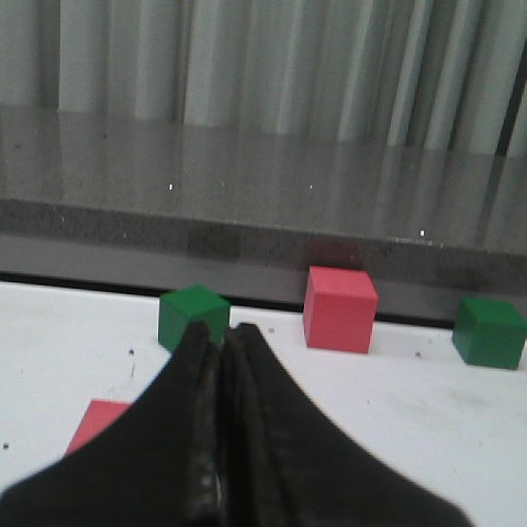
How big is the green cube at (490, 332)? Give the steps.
Actual span ≈ 6.8 cm
Edges: (485, 365), (496, 299)
Apparent span = sqrt((496 - 485)^2 + (365 - 299)^2) = 67 px
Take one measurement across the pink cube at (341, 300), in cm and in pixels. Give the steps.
Actual span ≈ 8.4 cm
Edges: (335, 350), (345, 269)
Apparent span = sqrt((345 - 335)^2 + (350 - 269)^2) = 82 px
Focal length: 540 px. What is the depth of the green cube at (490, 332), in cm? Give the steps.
Distance = focal length * actual span / apparent span = 540 * 6.8 / 67 = 54.8 cm
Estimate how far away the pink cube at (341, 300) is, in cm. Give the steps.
Distance = focal length * actual span / apparent span = 540 * 8.4 / 82 = 55.3 cm
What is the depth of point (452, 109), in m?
1.129
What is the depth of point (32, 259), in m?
0.602
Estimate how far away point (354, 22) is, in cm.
108.5
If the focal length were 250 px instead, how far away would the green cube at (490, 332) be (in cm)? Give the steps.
Distance = focal length * actual span / apparent span = 250 * 6.8 / 67 = 25.4 cm
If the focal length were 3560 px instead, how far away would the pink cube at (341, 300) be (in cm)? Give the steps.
Distance = focal length * actual span / apparent span = 3560 * 8.4 / 82 = 364.7 cm
